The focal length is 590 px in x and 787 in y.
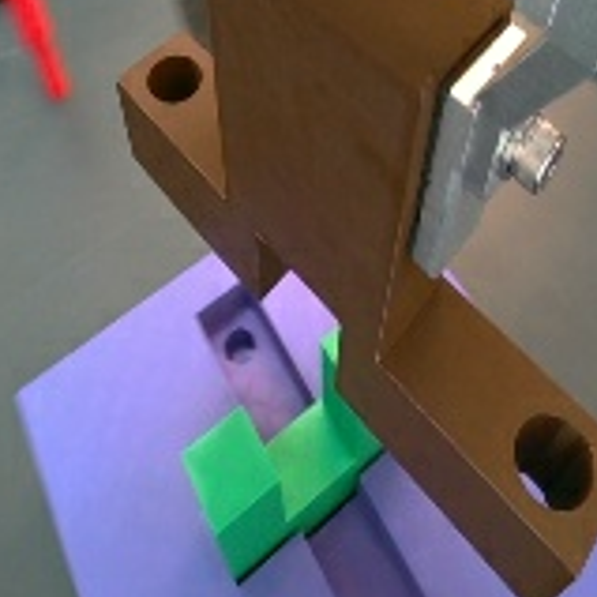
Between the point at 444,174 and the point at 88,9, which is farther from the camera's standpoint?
the point at 88,9

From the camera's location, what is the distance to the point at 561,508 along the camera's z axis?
17.3 cm

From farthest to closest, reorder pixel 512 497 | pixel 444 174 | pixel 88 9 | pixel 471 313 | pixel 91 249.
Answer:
pixel 88 9
pixel 91 249
pixel 471 313
pixel 512 497
pixel 444 174

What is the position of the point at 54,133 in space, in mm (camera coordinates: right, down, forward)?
(-198, -101, 471)

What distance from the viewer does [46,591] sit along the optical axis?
33.0cm

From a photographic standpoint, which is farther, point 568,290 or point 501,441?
point 568,290

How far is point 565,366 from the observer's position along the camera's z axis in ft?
1.206

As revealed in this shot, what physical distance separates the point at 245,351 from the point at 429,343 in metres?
0.197

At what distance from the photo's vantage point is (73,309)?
403 millimetres

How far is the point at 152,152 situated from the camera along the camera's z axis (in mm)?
229

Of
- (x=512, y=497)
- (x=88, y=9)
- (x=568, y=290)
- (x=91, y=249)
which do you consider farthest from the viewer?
(x=88, y=9)

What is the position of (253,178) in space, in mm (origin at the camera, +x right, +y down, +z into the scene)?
(-14, -27, 176)

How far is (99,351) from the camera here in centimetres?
32.6

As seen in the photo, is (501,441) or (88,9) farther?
(88,9)

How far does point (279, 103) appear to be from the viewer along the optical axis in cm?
14.6

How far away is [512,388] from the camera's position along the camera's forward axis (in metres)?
0.171

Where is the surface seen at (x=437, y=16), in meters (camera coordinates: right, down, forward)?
(0.029, -0.044, 0.121)

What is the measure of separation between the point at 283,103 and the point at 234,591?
0.190 metres

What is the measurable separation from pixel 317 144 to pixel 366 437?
153 mm

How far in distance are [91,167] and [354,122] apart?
37.3 centimetres

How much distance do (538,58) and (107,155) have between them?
1.340ft

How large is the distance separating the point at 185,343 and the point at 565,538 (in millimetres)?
218

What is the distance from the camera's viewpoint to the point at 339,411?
27.9cm
